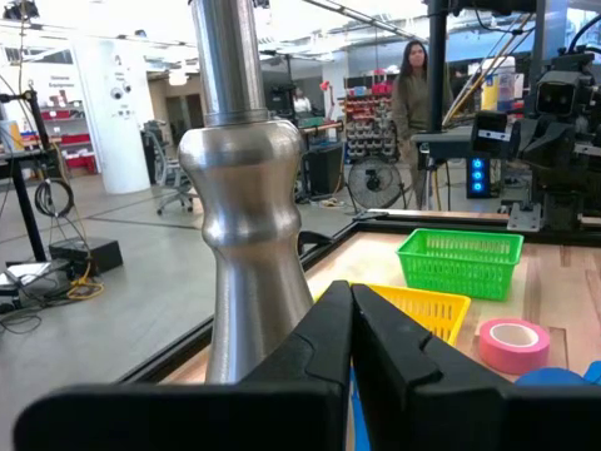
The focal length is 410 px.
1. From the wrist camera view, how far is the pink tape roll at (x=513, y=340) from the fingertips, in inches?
11.6 inches.
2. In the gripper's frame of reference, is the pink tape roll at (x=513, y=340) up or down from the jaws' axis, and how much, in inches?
Down 5.9 inches.
